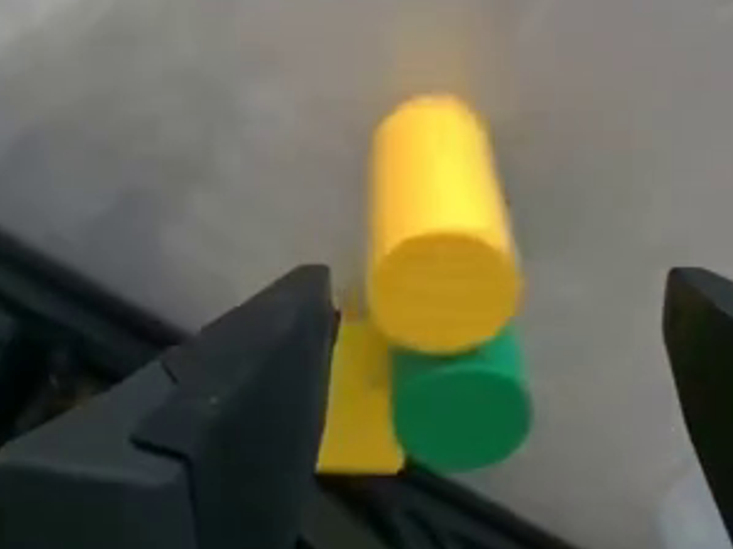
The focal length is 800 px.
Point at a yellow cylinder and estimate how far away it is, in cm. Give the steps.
Position in the image: (442, 253)
Edge pixels: (371, 225), (508, 225)
Size in the image = 508 - 371 = 137 px
Real size ≈ 2.8 cm
Depth = focal length · real size / size in the image = 800 · 2.8 / 137 = 16.4 cm
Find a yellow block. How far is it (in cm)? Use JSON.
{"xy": [361, 452], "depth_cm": 21.8}
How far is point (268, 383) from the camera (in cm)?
7.7
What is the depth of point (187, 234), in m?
0.218
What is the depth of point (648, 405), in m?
0.256
